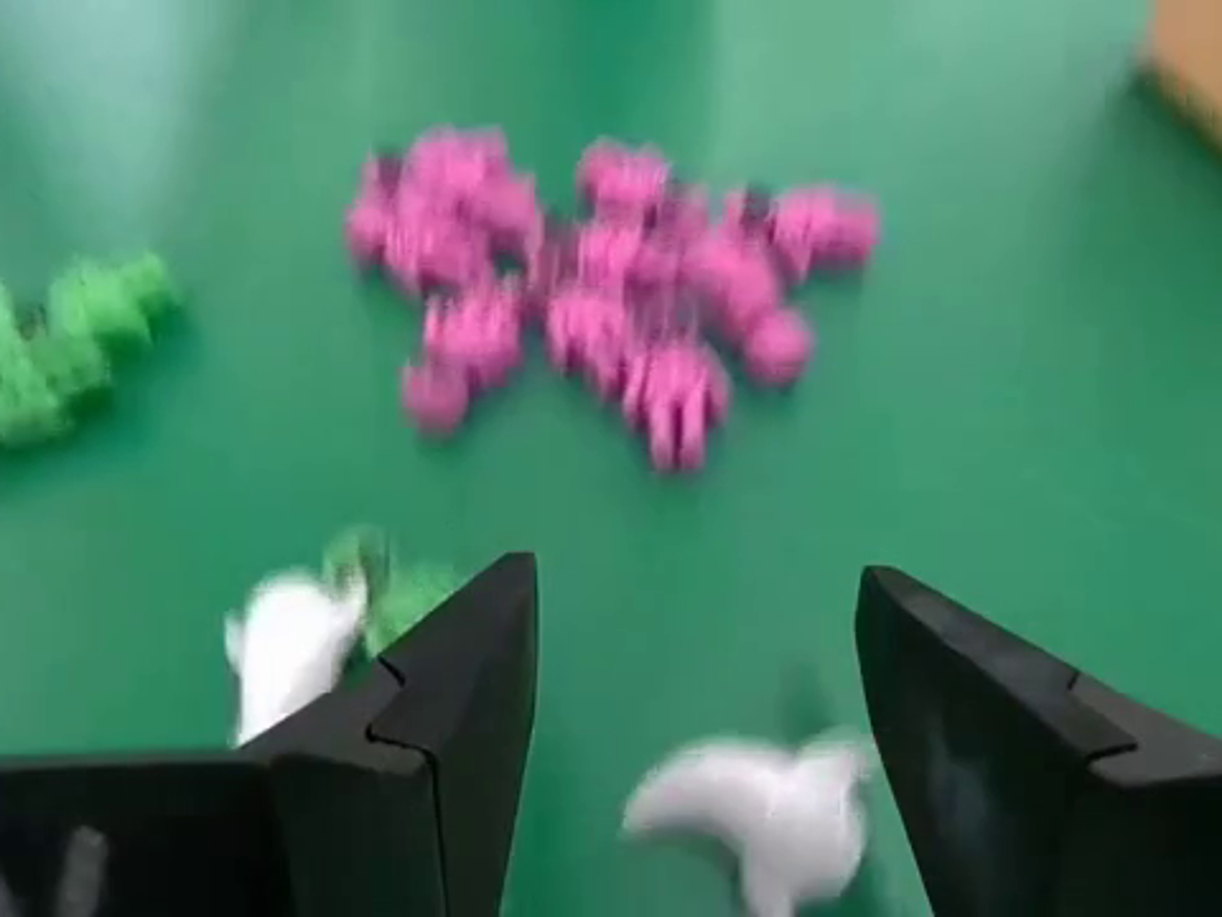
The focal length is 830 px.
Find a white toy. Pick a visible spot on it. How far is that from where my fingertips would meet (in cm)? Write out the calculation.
Where the fingertips would meet: at (702, 598), depth ≈ 10.9 cm
White toy: at (765, 798), depth ≈ 11.4 cm
Forward = object depth − fingertip depth = 11.4 − 10.9 = 0.5 cm
Right of the fingertips ≈ 0.9 cm
Down from the fingertips ≈ 2.9 cm
Distance = √(forward² + right² + down²) = √(0.5² + 0.9² + 2.9²) = 3.1 cm
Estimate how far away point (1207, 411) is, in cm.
16.5
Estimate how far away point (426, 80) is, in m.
0.244
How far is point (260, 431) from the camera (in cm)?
16.2
